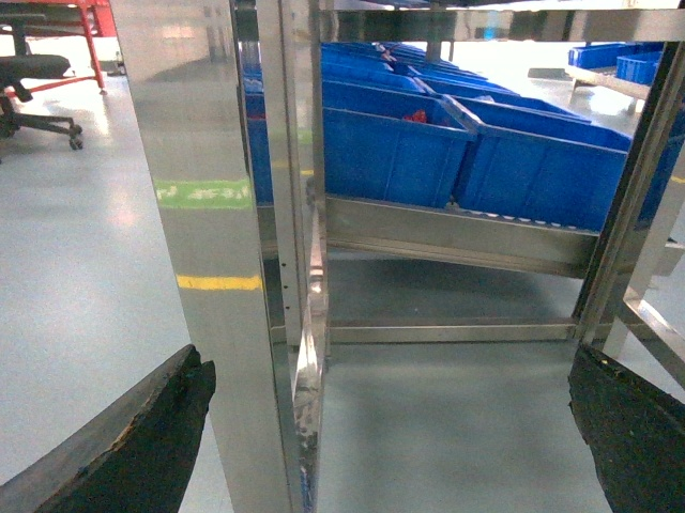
the point at (x=166, y=165) / the point at (x=318, y=214) distance (inches): 23.0
the point at (x=196, y=434) / the point at (x=374, y=193) distance (inches): 30.9
the point at (x=470, y=260) / the point at (x=623, y=486) distance (inches): 32.2
viewer distance to the point at (x=454, y=112) (inches): 36.4
the point at (x=166, y=165) camera range (inches): 6.0
foreground pick, the point at (x=374, y=193) vs the point at (x=318, y=214): point at (x=318, y=214)
depth to the point at (x=623, y=486) (inches): 3.3
